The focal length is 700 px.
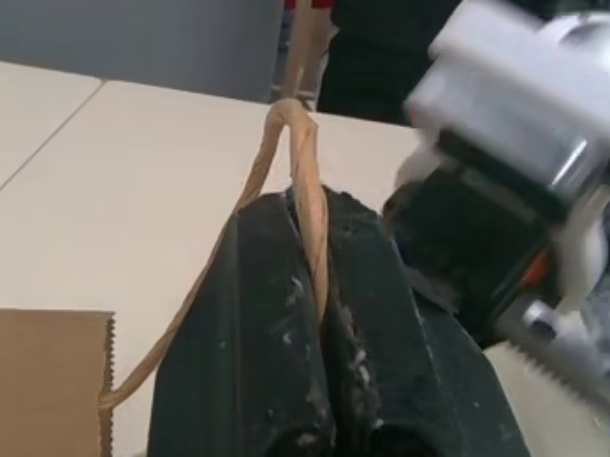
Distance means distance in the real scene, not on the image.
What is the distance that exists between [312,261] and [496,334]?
0.112 metres

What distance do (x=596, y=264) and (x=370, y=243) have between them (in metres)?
0.116

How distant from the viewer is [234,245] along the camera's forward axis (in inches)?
2.88

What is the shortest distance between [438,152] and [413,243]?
2.8 centimetres

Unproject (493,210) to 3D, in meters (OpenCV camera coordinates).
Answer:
(0.042, -0.004, 0.161)

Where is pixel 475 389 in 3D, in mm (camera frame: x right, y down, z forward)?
(15, 15, 67)

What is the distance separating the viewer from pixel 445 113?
0.138 m

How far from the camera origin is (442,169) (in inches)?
6.56

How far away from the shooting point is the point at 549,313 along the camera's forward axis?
17.1cm

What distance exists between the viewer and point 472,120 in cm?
13.6

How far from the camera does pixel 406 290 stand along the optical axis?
7.0 cm

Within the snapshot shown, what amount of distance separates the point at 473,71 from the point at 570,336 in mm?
71

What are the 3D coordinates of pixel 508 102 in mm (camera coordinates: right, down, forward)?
(38, -24, 132)

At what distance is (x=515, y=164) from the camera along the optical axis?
0.135m

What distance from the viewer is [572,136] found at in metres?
0.129

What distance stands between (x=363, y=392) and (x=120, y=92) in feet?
2.023

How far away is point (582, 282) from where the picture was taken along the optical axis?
0.175 meters
